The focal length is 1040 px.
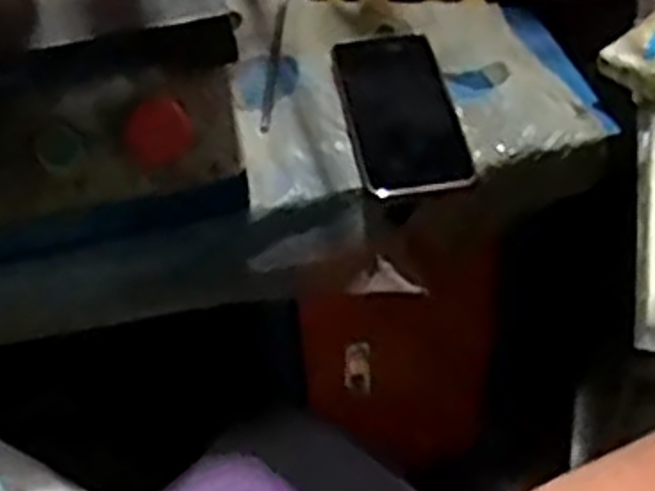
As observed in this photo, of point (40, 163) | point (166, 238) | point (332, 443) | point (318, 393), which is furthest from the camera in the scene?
point (318, 393)

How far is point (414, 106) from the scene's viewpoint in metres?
0.75

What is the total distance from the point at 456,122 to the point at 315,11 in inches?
7.04

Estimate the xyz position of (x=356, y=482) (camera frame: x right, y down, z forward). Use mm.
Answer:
(14, 120, 528)

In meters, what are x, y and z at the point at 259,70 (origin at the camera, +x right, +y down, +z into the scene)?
(-0.054, -0.140, 0.822)

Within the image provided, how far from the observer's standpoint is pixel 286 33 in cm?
84.5

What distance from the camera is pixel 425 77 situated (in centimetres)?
77.7

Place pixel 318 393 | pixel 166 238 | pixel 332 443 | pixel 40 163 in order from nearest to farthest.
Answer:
pixel 332 443 < pixel 40 163 < pixel 166 238 < pixel 318 393

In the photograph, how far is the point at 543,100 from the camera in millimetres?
768

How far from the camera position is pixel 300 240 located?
0.75 m

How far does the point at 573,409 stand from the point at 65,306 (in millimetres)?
578

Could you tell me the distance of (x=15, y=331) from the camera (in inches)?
29.44

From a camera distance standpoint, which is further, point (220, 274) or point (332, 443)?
point (220, 274)

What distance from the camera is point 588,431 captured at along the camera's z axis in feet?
3.54

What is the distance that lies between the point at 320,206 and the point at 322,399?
1.709 feet

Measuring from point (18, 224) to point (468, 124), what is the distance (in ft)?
1.07

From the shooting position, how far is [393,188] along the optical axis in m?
0.71

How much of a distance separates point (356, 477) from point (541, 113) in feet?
1.14

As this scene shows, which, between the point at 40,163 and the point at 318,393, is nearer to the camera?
the point at 40,163

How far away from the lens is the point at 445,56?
80.8 cm

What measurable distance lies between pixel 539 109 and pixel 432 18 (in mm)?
133

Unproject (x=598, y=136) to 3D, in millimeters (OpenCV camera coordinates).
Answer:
(197, -79, 755)
